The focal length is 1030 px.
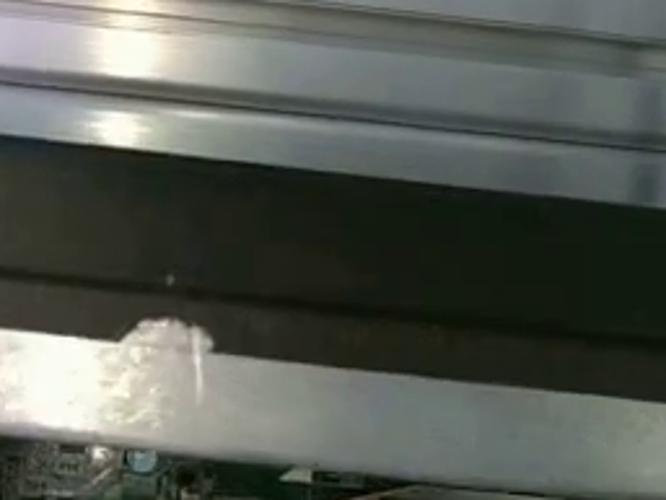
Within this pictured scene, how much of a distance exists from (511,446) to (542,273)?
0.01 meters

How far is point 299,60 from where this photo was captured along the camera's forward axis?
240mm

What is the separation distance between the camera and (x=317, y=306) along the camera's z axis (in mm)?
65

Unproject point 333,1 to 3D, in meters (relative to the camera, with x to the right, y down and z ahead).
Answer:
(0.000, -0.058, 0.238)

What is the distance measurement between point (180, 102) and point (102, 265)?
182 mm

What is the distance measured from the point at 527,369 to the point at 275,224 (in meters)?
0.02

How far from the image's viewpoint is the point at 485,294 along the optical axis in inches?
2.52

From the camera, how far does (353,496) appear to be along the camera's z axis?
0.717 ft

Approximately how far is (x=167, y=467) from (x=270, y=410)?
0.536 ft

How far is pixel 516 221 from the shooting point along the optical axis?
2.53 inches

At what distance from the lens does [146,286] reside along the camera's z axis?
65mm

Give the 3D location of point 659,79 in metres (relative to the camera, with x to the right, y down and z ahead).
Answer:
(0.077, -0.040, 0.235)

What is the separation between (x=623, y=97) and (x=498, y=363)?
0.611 feet

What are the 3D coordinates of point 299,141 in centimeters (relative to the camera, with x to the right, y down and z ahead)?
(-0.7, -2.5, 24.0)

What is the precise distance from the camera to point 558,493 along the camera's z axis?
66 millimetres

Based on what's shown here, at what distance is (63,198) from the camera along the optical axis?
0.07m

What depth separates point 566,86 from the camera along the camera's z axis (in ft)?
0.78
